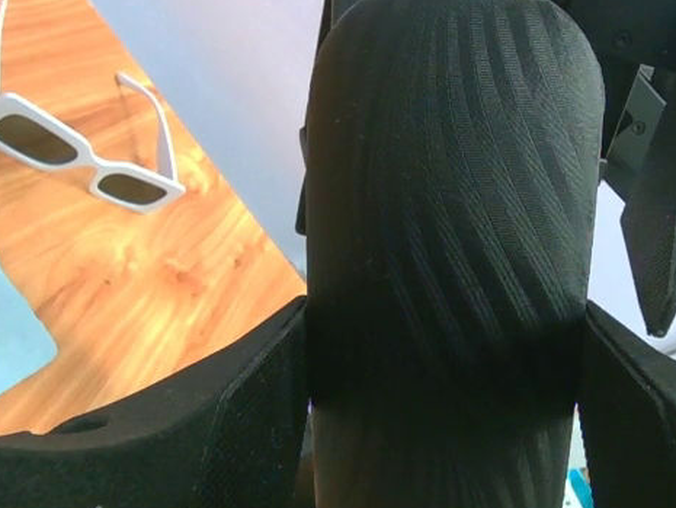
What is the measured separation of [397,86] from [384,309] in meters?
0.04

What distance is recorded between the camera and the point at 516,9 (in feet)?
0.35

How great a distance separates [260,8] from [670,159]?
545 millimetres

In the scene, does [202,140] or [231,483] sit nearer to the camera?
[231,483]

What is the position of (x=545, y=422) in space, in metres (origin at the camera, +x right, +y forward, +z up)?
(0.041, 0.119, -0.033)

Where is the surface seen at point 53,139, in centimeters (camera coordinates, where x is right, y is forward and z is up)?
(-18.4, 44.5, 7.6)

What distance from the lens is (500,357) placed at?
4.48 inches

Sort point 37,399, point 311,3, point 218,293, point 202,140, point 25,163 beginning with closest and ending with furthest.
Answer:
point 37,399, point 25,163, point 218,293, point 311,3, point 202,140

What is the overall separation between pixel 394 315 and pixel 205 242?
489 mm

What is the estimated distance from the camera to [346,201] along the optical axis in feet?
0.39

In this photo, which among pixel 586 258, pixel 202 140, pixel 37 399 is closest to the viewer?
pixel 586 258

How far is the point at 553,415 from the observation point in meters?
0.12

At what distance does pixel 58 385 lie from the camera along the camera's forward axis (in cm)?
39.9

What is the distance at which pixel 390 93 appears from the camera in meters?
0.11

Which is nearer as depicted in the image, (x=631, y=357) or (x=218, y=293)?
(x=631, y=357)

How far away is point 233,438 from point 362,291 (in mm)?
37

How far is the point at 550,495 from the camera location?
0.405ft

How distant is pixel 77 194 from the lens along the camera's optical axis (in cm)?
48.6

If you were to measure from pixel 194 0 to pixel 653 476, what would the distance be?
2.132 feet

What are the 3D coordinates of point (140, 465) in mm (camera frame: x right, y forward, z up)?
(-20, 68, -21)

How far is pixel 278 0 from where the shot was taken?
62.5 cm
